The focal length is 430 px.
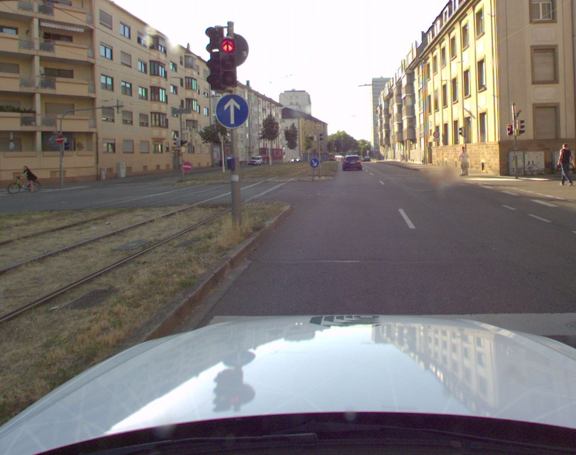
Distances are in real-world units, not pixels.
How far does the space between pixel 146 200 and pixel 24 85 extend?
23380 millimetres

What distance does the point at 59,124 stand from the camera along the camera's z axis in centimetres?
3362

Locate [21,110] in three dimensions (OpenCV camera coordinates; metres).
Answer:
(-19.92, -8.98, 33.94)

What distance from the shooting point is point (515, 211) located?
10.2 m

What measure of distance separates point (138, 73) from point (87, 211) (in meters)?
35.1

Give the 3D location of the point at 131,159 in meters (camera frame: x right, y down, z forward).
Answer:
(-14.87, -6.74, 43.09)

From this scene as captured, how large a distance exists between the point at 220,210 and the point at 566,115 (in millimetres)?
21404

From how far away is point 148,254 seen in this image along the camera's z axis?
6.87m

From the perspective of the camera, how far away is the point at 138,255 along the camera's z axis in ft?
22.4

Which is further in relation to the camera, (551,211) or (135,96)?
(135,96)

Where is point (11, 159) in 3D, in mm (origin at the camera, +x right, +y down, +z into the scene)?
(-19210, -4963, 32302)

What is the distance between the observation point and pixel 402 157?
5893cm

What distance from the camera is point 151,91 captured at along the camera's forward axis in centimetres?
4628

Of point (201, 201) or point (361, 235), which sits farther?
point (201, 201)

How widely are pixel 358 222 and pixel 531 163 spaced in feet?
60.9

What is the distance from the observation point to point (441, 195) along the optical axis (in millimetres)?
14205

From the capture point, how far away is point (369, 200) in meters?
13.3

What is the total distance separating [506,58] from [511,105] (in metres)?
2.70

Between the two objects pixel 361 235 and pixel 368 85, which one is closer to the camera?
pixel 361 235

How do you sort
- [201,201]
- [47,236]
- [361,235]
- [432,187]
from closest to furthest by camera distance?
[361,235] < [47,236] < [201,201] < [432,187]

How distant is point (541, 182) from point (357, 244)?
626 inches

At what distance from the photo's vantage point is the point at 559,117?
22.4 meters

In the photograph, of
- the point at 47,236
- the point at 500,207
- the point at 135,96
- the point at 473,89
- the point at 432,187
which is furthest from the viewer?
the point at 135,96
